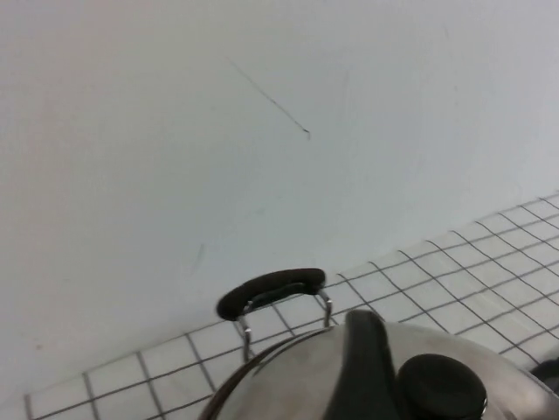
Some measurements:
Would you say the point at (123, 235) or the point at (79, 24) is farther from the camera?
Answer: the point at (123, 235)
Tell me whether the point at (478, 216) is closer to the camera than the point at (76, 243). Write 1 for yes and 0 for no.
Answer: 0
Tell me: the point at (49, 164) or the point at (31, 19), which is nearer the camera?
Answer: the point at (31, 19)
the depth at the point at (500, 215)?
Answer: 32.5 inches
